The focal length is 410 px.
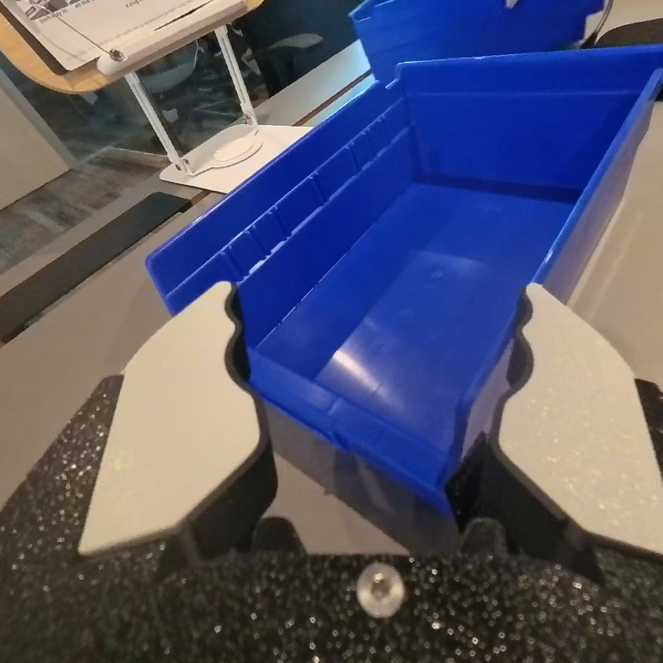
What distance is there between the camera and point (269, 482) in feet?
0.262

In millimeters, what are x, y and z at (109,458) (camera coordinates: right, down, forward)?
(-37, 21, 76)

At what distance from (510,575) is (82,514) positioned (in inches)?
2.45

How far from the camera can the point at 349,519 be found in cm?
21.6

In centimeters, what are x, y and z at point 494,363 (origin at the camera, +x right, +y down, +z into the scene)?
(5.8, 1.1, 13.7)

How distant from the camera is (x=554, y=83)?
0.269 meters

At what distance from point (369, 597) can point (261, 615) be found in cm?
1.3

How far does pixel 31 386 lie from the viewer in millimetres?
389

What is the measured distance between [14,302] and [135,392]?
53.0 cm

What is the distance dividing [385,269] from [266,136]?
15.55 inches

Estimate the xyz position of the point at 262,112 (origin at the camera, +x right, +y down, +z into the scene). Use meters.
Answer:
(-0.114, -0.386, 0.705)

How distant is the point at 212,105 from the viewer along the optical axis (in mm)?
3118

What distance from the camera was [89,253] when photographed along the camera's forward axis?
1.755 feet

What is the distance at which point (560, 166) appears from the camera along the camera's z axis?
0.306 m

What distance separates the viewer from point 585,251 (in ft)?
0.729

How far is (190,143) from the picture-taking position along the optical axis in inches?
114.39
